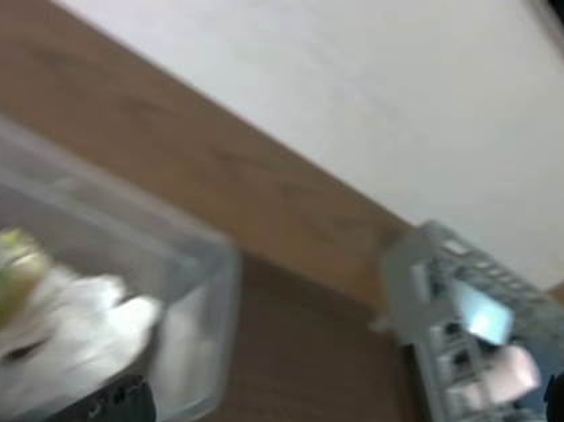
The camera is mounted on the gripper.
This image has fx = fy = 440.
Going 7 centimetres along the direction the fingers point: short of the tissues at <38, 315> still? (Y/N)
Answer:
Y
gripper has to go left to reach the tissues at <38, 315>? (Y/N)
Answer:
Y
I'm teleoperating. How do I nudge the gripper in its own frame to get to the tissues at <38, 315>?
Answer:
18.0 centimetres left, 7.7 centimetres down and 13.6 centimetres forward
